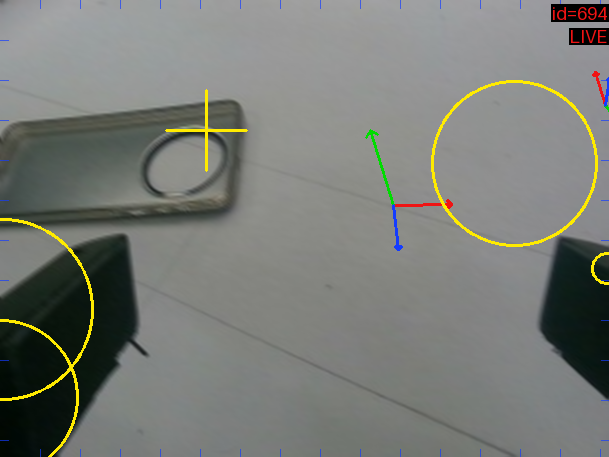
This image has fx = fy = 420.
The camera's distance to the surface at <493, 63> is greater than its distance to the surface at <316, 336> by 8.6 centimetres.
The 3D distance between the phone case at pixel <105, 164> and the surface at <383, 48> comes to 20.8 centimetres.
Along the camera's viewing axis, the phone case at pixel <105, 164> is 26.4 centimetres out.
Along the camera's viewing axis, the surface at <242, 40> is 32.0 centimetres out.
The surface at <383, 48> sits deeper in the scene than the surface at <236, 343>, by 10.3 centimetres.
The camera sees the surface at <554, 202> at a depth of 21.9 centimetres.
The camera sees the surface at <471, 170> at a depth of 23.5 centimetres.
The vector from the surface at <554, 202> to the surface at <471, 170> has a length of 4.5 centimetres.
